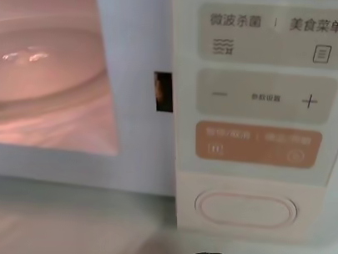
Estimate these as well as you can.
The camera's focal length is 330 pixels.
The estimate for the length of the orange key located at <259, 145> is 2.3 in.
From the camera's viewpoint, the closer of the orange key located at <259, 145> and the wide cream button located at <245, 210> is the orange key.
